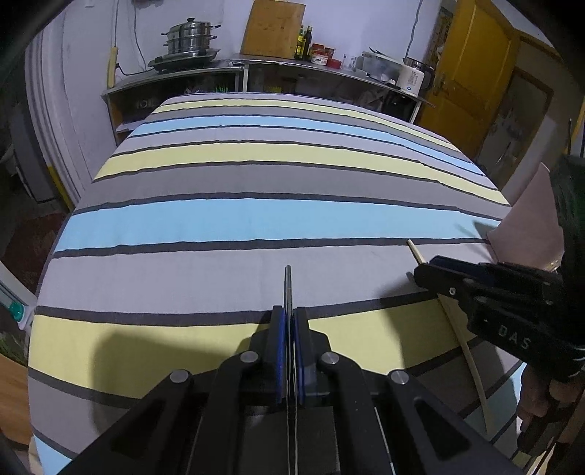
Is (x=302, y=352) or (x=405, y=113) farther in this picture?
(x=405, y=113)

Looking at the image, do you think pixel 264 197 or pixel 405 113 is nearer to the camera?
pixel 264 197

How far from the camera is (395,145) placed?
313 mm

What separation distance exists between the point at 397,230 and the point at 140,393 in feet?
0.750

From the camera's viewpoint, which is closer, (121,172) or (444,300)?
(444,300)

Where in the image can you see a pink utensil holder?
(530, 219)

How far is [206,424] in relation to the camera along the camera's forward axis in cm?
4.5

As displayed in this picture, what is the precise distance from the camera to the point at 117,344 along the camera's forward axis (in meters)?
0.097

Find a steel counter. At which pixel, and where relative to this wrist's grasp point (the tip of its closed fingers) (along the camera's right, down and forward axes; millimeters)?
(350, 73), offset (336, -1026, 771)

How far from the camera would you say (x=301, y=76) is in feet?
3.529

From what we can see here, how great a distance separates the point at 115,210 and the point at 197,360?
0.149 m

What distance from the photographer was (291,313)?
0.125m

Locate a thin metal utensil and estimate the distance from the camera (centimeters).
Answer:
[288,283], 13.7 centimeters

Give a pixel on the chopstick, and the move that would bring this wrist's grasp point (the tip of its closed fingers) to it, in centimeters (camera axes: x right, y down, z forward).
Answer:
(416, 251), offset (11.0, -3.7, 4.2)

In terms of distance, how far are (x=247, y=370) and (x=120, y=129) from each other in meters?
1.377

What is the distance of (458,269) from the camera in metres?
0.128

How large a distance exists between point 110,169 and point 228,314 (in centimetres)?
22.6

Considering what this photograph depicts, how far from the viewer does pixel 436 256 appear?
15.8 centimetres

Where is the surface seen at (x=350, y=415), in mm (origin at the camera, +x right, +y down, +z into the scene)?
(17, 46, 51)

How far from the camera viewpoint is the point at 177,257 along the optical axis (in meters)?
0.138

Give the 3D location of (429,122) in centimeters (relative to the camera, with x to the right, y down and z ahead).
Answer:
(97.2, -91.6, 113.7)
